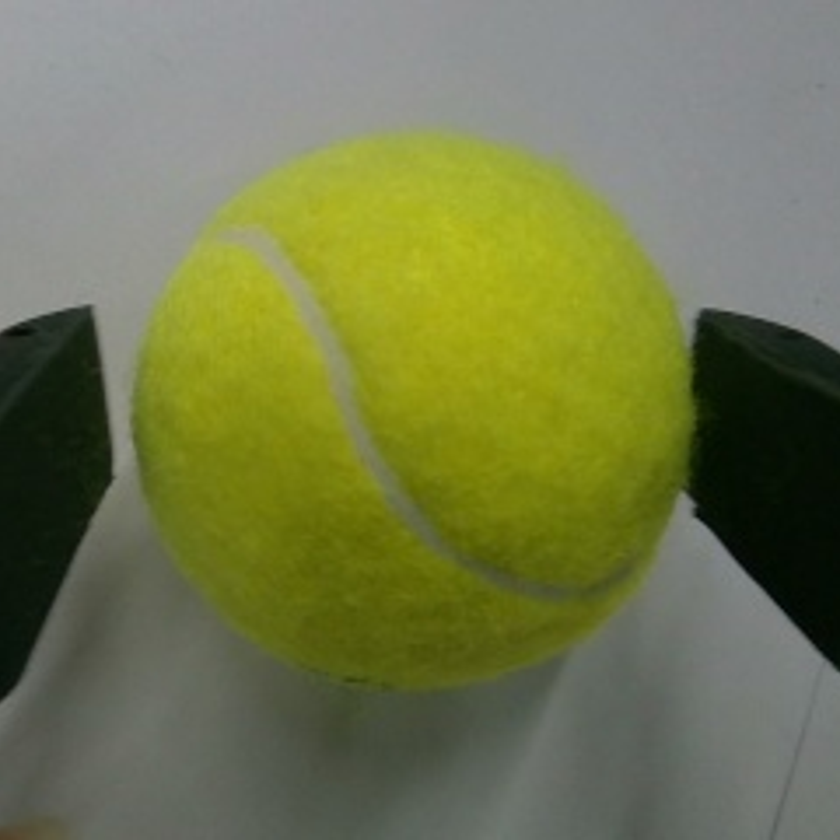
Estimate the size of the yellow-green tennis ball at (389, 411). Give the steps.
Actual size ≈ 5.2 cm
Endpoints: (134, 411), (691, 411)
Size in the image = 691 - 134 = 557 px
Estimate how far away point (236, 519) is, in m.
0.071
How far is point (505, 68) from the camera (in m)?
0.179
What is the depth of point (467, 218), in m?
0.069
